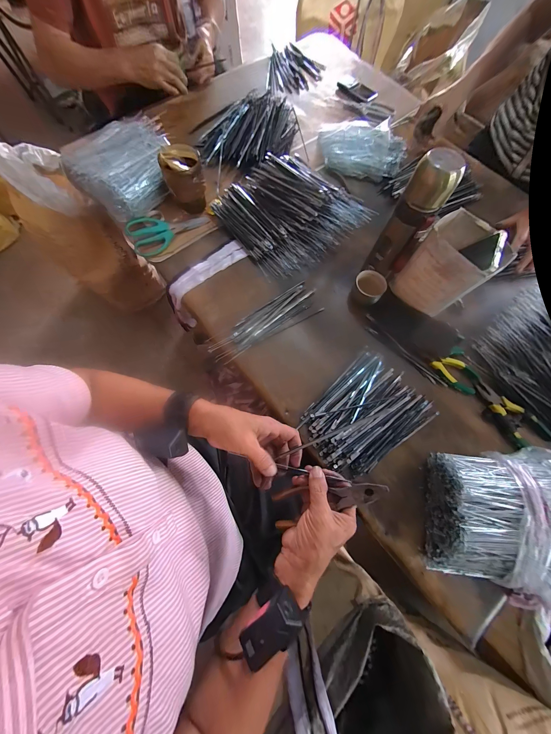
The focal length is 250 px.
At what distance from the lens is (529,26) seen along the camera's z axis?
1.976 ft

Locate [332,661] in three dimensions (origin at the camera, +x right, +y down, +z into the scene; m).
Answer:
(0.098, 0.505, 0.421)

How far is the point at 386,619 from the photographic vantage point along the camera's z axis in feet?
1.417

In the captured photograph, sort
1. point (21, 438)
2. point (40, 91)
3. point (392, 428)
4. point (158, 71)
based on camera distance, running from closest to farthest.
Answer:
point (21, 438) < point (392, 428) < point (158, 71) < point (40, 91)

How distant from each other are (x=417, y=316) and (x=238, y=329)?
1.374 feet

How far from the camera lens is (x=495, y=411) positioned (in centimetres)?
46.9

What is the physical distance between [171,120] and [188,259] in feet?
1.573

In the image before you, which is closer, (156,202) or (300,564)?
(300,564)

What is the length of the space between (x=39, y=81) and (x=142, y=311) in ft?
5.409

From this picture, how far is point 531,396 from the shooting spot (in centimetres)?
46.0

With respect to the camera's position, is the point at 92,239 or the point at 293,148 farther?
the point at 92,239

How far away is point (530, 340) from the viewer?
0.451 metres

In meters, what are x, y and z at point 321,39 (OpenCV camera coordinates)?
(0.166, -1.196, 0.896)

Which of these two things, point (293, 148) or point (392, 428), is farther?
point (293, 148)

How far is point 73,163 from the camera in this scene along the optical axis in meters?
0.539

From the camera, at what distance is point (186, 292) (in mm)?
543

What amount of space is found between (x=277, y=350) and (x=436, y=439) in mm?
344

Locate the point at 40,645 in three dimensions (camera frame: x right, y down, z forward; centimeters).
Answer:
(-12.6, 14.9, 13.2)

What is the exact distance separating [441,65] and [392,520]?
1500 mm

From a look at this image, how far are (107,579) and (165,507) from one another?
0.098 m

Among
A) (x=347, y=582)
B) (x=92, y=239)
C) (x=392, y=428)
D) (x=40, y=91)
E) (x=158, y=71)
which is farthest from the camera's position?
(x=40, y=91)

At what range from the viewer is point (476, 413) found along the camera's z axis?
48.0cm

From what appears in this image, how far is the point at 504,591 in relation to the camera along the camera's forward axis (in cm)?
40.0
